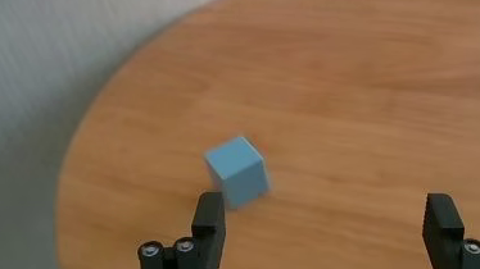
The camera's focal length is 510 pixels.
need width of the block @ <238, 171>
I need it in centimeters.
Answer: 3.6 cm.
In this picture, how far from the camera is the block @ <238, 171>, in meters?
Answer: 0.320 m.
